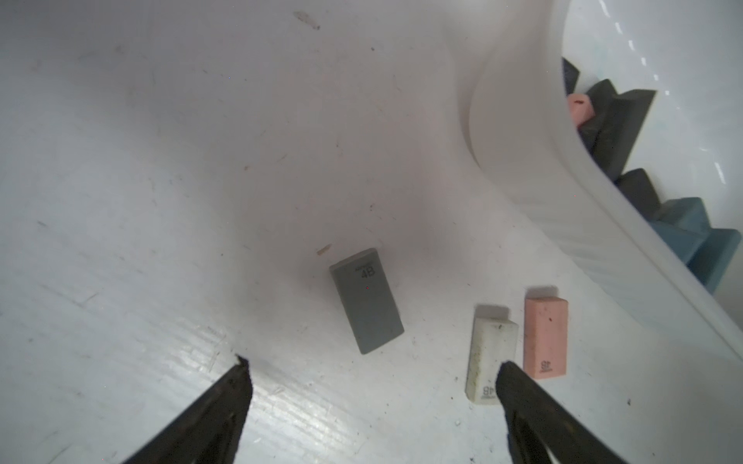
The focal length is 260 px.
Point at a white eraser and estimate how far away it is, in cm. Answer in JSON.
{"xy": [488, 353], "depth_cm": 14.8}
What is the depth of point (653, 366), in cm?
19.8
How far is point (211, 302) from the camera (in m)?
0.120
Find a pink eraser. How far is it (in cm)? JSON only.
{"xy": [545, 331], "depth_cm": 15.8}
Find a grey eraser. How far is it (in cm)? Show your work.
Pixel: (367, 300)
Endpoints: (351, 256), (385, 344)
Size in pixels = sqrt((385 - 351)**2 + (344 - 256)**2) = 94 px
Actual size ~ 4.6 cm
Depth = focal length * actual size / size in pixels = 260 * 4.6 / 94 = 12.7 cm
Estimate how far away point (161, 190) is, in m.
0.114
